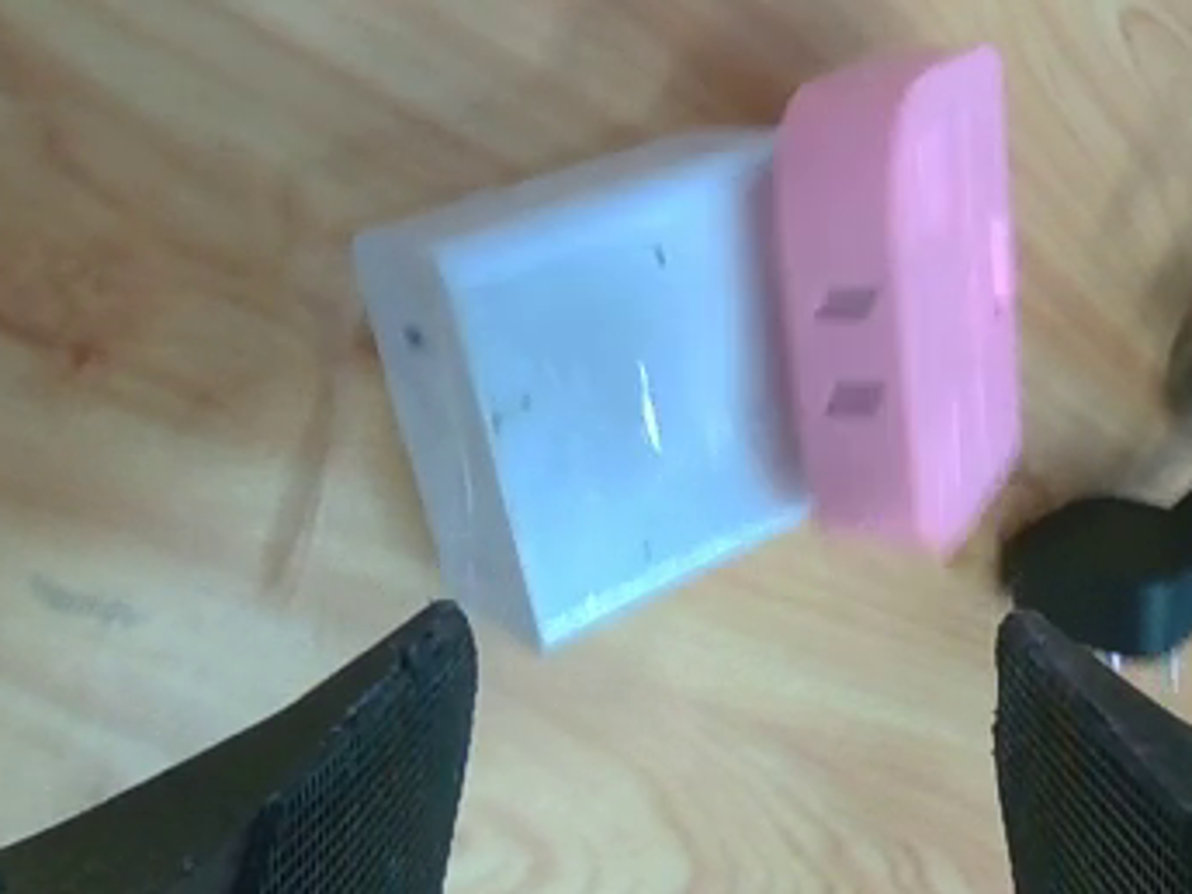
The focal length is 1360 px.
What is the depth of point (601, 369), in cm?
16.7
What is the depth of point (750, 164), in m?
0.176
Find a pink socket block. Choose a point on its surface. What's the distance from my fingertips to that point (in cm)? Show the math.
Where the fingertips would meet: at (729, 653), depth ~ 14.9 cm
Pink socket block: at (892, 171), depth ~ 16.5 cm
Forward = object depth - fingertip depth = 16.5 - 14.9 = 1.6 cm
Right of the fingertips ~ 2.0 cm
Down from the fingertips ~ -5.6 cm
Distance = sqrt(forward**2 + right**2 + down**2) = sqrt(1.6**2 + 2.0**2 + (-5.6)**2) = 6.2 cm
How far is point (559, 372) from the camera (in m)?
0.164
